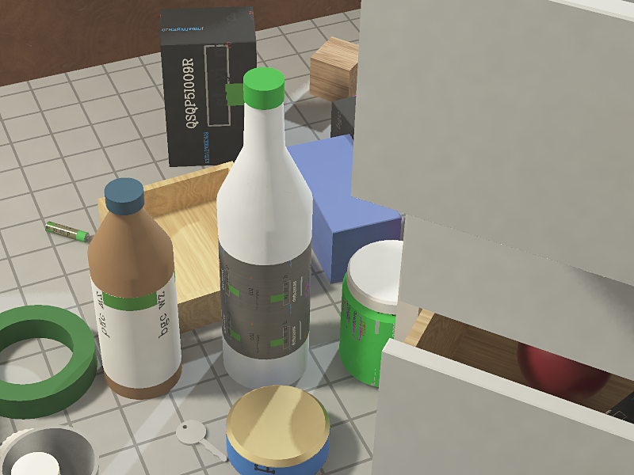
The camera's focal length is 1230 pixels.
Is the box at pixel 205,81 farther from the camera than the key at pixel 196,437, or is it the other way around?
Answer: the box
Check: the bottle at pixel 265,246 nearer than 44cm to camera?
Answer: no
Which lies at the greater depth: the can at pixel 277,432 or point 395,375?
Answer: the can at pixel 277,432
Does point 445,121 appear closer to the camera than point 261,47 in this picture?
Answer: yes
